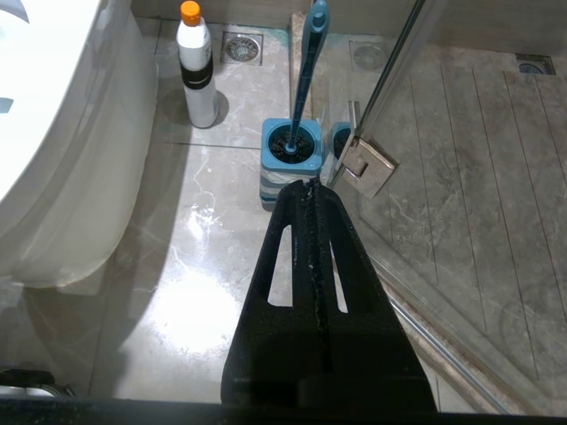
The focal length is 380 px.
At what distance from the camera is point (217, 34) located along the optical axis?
3.032ft

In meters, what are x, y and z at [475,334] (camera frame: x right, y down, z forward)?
(0.330, 0.209, 0.659)

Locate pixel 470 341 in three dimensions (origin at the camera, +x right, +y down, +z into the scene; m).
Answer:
(0.320, 0.220, 0.654)

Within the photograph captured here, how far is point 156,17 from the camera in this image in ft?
3.023

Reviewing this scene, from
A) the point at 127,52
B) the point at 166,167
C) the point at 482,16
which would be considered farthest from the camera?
the point at 166,167

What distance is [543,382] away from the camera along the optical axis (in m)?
0.651

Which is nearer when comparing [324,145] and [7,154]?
[7,154]

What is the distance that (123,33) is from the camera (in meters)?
0.521

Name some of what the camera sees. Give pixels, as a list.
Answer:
- toilet brush [303, 76]

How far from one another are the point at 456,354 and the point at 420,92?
1.575 ft

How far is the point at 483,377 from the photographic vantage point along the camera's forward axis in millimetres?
635

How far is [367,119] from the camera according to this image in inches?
16.93

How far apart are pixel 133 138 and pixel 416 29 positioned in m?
0.540

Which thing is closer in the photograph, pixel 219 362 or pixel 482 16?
pixel 482 16

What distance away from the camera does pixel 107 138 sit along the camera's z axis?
0.586 metres

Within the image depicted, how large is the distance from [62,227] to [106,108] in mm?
181

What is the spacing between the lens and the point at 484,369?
2.094ft

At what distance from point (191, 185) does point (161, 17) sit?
1.515ft
